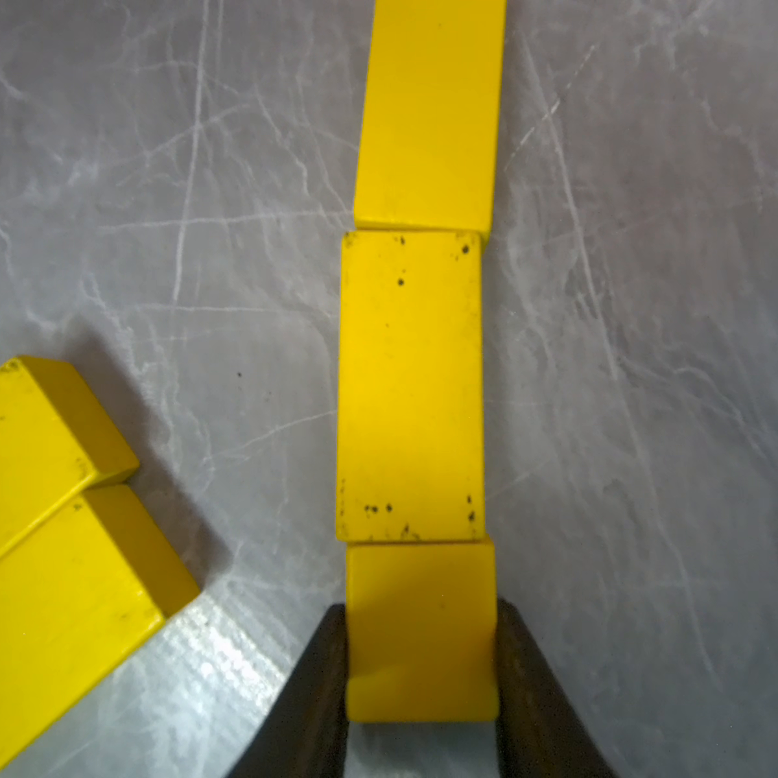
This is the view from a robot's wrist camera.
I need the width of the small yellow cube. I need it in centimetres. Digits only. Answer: 2.9
